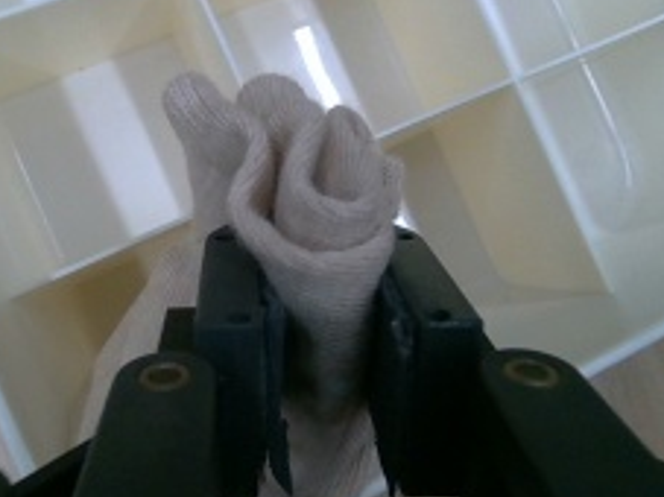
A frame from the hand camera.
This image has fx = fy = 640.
Operator: Camera-to-point (x=375, y=59) range? Measure in cm.
Robot: 20 centimeters
Operator: dist point (x=384, y=124) to point (x=413, y=407)? Measure in cm.
Robot: 14 centimeters
Operator: Which one is closer to the lens, point (x=115, y=59) or point (x=62, y=42), in this image?
Robot: point (x=62, y=42)
Operator: Who's farther from the camera here, point (x=413, y=407) or point (x=384, y=124)?
Robot: point (x=384, y=124)
